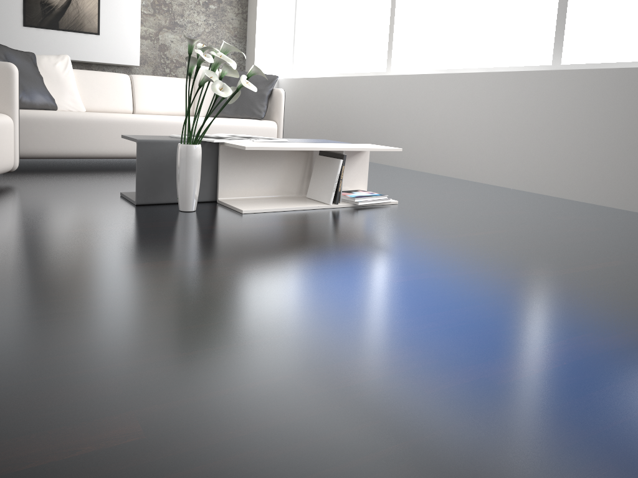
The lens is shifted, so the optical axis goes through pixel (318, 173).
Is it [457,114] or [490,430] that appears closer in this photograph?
[490,430]

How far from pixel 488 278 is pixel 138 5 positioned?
5.64 m

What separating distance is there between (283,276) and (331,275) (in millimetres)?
148

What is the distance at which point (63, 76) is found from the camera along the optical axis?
4.21m

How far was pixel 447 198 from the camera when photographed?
341cm

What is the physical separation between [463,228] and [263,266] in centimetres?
116

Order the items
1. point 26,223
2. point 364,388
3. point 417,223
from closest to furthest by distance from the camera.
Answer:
point 364,388
point 26,223
point 417,223

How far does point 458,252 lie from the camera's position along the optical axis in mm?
2077

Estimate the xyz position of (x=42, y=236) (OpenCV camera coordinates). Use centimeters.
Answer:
(-98, 23, 194)

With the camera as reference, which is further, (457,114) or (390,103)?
(390,103)

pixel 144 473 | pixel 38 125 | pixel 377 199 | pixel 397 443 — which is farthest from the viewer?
pixel 38 125

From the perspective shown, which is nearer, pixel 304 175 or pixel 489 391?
pixel 489 391

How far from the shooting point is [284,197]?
117 inches

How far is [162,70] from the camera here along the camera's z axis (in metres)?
6.75

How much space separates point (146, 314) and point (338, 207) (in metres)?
1.66

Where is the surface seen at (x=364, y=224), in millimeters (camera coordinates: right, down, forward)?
(205, 232, 2487)

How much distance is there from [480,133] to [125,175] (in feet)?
8.79

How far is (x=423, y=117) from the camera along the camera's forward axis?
491 centimetres

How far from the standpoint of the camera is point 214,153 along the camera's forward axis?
278 cm

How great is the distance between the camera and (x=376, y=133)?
5.49 meters

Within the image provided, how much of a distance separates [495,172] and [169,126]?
99.3 inches

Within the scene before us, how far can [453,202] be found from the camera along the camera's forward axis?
10.7 feet

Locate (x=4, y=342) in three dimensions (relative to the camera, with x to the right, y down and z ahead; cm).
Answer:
(-64, 34, 111)
